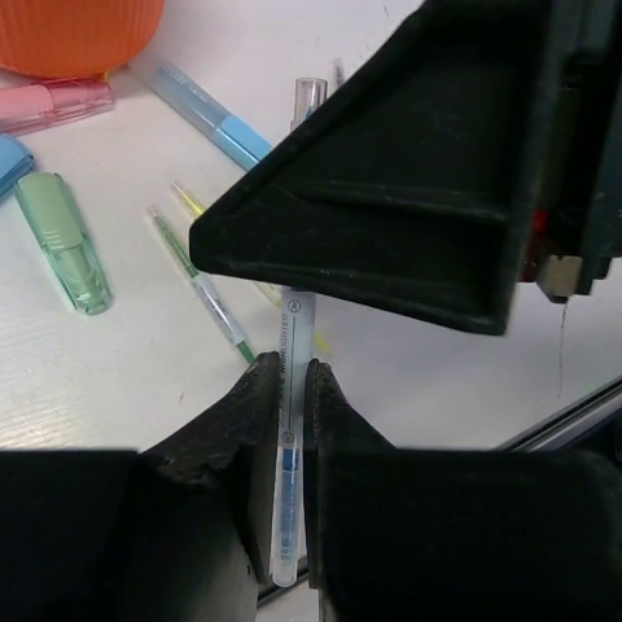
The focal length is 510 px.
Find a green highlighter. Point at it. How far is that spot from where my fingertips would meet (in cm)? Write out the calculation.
Where the fingertips would meet: at (292, 372), depth ≈ 14.9 cm
Green highlighter: at (65, 242), depth ≈ 27.8 cm
Forward = object depth − fingertip depth = 27.8 − 14.9 = 12.9 cm
Right of the fingertips ≈ -13.0 cm
Down from the fingertips ≈ -5.7 cm
Distance = √(forward² + right² + down²) = √(12.9² + (-13.0)² + (-5.7)²) = 19.2 cm
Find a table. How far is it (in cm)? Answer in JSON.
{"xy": [29, 363], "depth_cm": 26.5}
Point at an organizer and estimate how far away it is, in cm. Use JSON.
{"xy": [42, 33], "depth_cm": 26.2}
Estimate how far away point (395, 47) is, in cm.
9.8
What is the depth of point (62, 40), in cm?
27.0
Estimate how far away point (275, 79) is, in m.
0.378
